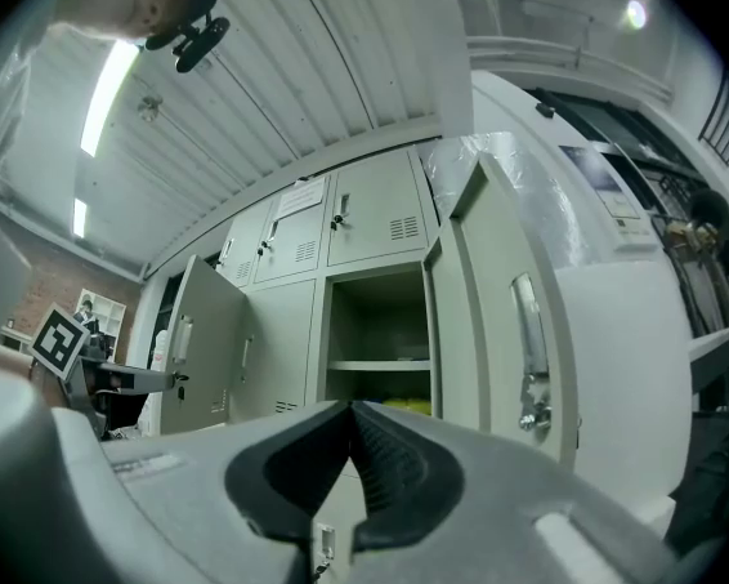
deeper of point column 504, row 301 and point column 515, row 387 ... Point column 504, row 301.
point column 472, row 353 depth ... 221 mm.
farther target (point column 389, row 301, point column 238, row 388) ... Point column 389, row 301.
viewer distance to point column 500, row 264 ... 190 mm.
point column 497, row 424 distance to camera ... 163 mm.
